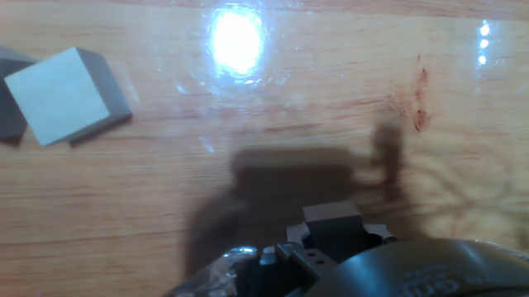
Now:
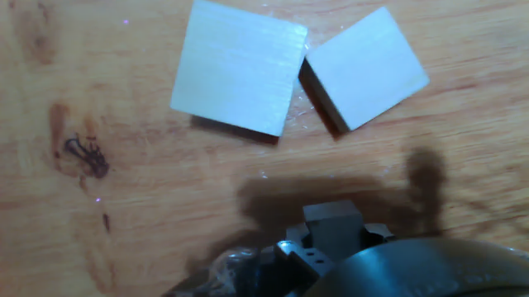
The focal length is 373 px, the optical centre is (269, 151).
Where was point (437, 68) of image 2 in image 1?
[165, 98]
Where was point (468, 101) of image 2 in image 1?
[189, 129]
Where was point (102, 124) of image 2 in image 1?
out of view
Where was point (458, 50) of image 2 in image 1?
[183, 86]
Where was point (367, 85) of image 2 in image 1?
[57, 110]
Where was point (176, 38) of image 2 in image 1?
out of view
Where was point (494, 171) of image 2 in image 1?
[207, 189]
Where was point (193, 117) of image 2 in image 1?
out of view
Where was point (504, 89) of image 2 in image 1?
[220, 123]
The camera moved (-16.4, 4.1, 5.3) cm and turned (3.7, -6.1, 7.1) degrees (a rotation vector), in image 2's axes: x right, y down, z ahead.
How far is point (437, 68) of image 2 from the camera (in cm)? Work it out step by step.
In image 1: (165, 98)
Lens distortion: small
With the camera's turn undone = (165, 98) rotated by (-3.7, 6.1, -7.1) degrees = (203, 134)
Disparity in x = 203 - 437 = -234 px
Pixels from centre = 203 - 269 = -66 px
Depth = (focal length * move right - pixels from centre * move ahead) / disparity = (373 * (-16.4) - (-66) * 5.3) / (-234) = (-6117.2 - (-349.8)) / (-234) = -5767.4 / (-234) = 24.6 cm
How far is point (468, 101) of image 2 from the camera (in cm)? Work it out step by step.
In image 1: (189, 129)
Lens distortion: small
With the camera's turn undone = (189, 129) rotated by (-3.7, 6.1, -7.1) degrees = (229, 161)
Disparity in x = 229 - 468 = -239 px
Pixels from centre = 229 - 269 = -40 px
Depth = (focal length * move right - pixels from centre * move ahead) / disparity = (373 * (-16.4) - (-40) * 5.3) / (-239) = (-6117.2 - (-212)) / (-239) = -5905.2 / (-239) = 24.7 cm
